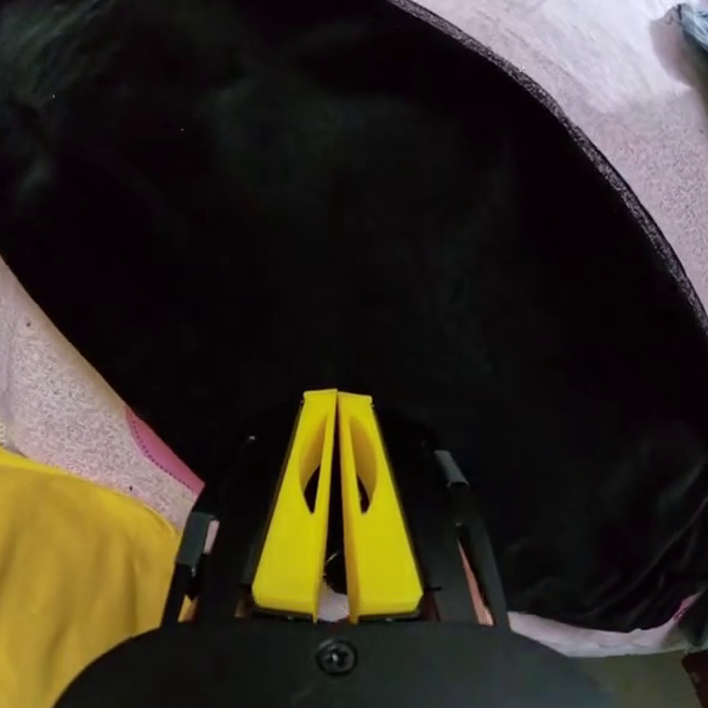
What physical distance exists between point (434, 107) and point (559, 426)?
213 mm

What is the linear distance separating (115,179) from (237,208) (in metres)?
0.079

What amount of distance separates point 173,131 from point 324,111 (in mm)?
83

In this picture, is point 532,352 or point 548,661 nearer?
point 548,661

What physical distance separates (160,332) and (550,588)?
38.1cm

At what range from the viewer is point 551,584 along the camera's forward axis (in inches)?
9.39

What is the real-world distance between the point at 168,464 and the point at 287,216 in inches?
7.91

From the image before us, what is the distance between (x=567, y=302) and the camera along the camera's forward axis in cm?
18.7

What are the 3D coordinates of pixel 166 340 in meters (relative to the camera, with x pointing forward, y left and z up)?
(0.182, 0.109, 0.010)

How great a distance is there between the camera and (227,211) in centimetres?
16.5

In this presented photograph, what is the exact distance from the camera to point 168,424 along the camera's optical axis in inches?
7.75

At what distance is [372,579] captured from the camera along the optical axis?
0.058m

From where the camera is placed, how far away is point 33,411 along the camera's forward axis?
20.8 centimetres

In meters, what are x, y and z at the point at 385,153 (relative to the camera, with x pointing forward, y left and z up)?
(0.163, -0.017, 0.105)

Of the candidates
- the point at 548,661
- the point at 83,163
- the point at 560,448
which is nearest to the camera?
the point at 548,661

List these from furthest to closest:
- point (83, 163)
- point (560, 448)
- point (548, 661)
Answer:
1. point (560, 448)
2. point (83, 163)
3. point (548, 661)

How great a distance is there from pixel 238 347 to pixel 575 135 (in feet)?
0.731

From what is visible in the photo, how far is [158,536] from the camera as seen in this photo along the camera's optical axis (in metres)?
0.241

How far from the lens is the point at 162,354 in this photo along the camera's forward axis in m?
0.184

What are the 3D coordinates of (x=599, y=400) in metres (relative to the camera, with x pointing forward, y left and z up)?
(0.205, -0.174, -0.028)

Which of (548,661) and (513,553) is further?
(513,553)

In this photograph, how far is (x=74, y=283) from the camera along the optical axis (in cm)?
16.8

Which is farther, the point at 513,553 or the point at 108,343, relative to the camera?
the point at 513,553
